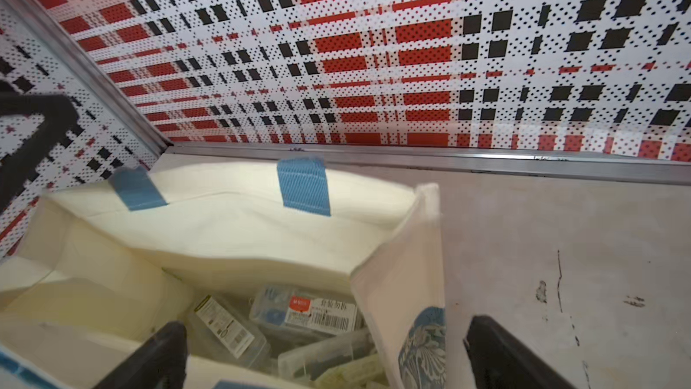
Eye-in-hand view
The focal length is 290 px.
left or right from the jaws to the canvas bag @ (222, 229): left
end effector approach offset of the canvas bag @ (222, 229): 15.0 cm
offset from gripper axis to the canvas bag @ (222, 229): 9.3 cm to the left, 6.5 cm down
